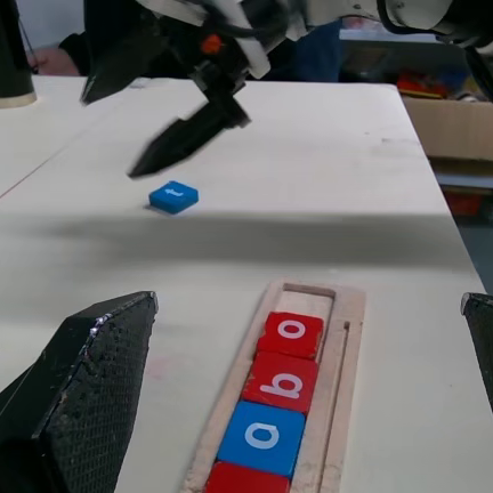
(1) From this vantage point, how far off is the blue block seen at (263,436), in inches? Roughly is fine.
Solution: Roughly 8 inches.
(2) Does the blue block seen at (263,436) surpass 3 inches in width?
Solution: no
